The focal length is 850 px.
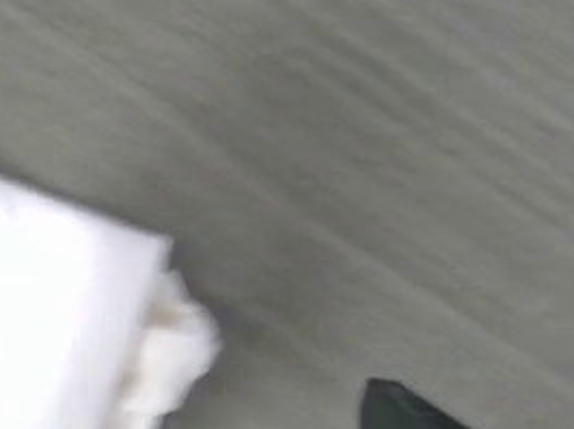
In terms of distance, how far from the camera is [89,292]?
0.20 meters

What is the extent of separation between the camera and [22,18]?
224 millimetres

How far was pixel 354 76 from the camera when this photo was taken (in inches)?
9.21

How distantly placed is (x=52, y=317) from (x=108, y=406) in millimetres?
26

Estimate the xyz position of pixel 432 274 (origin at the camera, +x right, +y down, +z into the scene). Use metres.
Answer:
(0.039, 0.017, 0.235)

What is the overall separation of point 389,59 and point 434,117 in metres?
0.02

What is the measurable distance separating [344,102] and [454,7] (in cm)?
3.8

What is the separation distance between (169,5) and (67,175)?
5.3 centimetres

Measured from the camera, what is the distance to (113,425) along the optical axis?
20.0cm

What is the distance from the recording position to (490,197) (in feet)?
0.78

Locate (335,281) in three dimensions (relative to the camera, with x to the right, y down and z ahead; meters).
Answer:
(0.013, 0.018, 0.232)

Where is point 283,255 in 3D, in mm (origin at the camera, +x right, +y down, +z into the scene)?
(-1, 11, 230)

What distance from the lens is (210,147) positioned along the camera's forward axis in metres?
0.23

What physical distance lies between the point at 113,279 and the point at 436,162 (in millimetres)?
93

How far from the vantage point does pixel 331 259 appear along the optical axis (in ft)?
0.76

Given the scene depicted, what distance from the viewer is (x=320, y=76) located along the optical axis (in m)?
0.23

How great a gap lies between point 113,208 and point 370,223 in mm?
69

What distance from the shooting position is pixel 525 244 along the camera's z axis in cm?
23.8
